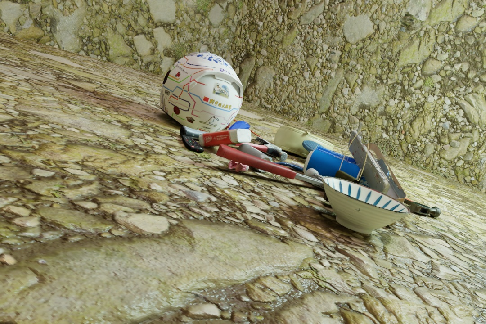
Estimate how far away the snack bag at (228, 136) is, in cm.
106.1
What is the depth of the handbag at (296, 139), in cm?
151.4
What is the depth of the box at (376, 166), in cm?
112.9
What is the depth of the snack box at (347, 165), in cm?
121.0
